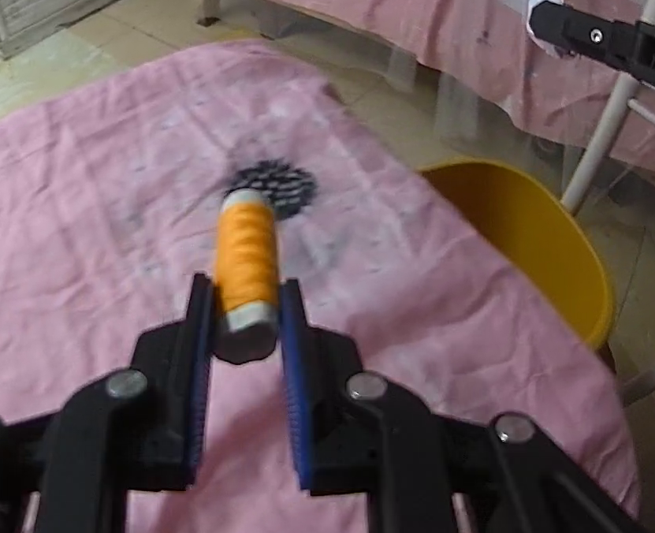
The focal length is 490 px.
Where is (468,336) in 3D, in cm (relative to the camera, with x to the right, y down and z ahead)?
(6.9, 3.5, 23.0)

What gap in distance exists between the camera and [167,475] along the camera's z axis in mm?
71

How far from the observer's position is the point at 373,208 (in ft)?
0.88

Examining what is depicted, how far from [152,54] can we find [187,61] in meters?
1.51

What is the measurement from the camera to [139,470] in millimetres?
70

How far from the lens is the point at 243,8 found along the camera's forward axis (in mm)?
1750

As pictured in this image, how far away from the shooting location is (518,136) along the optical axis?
124.5 centimetres

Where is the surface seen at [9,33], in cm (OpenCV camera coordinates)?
(-129.7, -93.1, 151.7)

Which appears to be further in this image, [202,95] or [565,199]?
[565,199]

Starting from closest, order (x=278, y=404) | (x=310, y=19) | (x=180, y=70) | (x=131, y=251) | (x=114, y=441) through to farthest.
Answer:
(x=114, y=441) < (x=278, y=404) < (x=131, y=251) < (x=180, y=70) < (x=310, y=19)

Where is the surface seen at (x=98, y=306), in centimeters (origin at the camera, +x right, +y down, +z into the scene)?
(-11.4, 2.3, 22.5)

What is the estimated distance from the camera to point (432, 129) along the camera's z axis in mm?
1401

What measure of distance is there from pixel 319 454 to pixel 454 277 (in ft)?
0.60

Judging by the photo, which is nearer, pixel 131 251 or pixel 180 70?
pixel 131 251

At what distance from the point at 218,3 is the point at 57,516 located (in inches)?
78.14

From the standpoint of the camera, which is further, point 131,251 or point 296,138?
point 296,138

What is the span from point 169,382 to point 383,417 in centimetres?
3.8

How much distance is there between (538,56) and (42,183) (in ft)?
3.72

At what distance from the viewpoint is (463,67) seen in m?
1.16

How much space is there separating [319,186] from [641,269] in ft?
4.10

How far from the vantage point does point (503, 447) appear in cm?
7.4

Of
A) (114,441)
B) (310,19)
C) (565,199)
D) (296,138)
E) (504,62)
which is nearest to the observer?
(114,441)

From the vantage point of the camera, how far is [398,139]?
1378 mm
